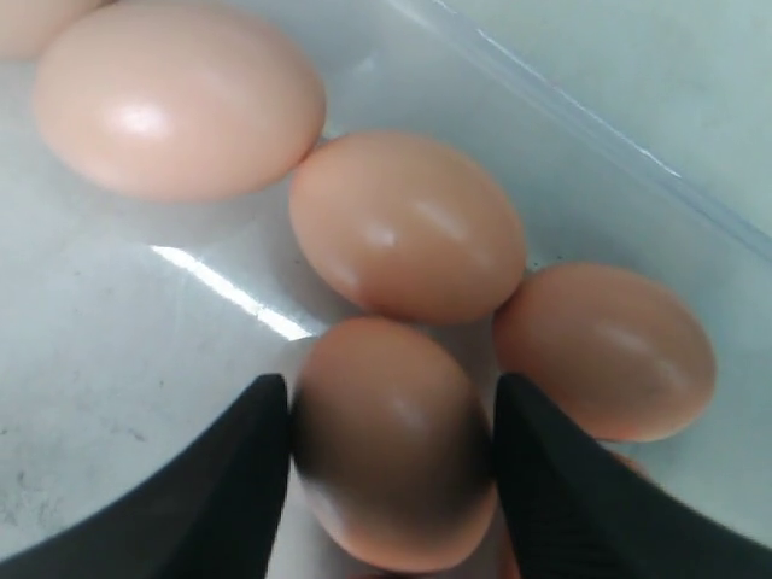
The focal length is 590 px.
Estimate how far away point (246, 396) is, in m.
0.105
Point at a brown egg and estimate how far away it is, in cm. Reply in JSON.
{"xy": [403, 223], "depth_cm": 12.6}
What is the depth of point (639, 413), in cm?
13.3
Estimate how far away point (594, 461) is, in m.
0.084
